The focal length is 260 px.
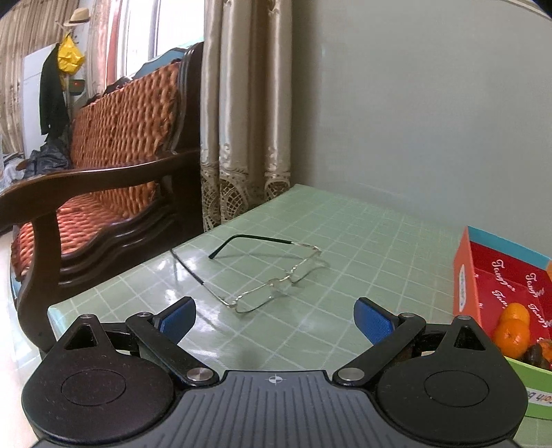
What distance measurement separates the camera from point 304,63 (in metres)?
0.502

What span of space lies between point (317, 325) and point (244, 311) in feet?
0.215

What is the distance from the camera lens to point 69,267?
436mm

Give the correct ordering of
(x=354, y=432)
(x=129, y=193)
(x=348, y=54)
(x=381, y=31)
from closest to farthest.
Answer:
(x=354, y=432), (x=381, y=31), (x=348, y=54), (x=129, y=193)

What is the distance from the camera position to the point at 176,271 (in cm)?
27.2

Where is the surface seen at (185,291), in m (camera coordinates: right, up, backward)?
(-0.090, -0.053, -0.244)

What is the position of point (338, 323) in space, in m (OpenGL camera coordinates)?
(0.055, -0.075, -0.215)

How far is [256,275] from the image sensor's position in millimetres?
274

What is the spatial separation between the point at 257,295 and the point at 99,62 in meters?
1.818

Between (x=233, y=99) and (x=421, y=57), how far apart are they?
0.401 metres

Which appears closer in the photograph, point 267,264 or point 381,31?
point 267,264

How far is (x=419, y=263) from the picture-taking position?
0.302 m

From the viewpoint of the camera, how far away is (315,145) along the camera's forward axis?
571 millimetres

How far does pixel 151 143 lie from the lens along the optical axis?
2.087 ft

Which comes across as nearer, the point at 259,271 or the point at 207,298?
the point at 207,298

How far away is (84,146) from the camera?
1.121 m

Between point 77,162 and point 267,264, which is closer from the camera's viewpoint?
point 267,264

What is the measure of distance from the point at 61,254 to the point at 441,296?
25.82 inches

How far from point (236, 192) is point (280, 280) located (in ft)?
1.103

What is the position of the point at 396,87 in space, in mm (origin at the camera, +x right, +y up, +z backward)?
(242, 304, -411)

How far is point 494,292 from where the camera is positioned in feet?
0.780

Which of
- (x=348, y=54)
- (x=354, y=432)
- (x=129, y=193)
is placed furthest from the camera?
(x=129, y=193)

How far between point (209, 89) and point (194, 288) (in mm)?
441
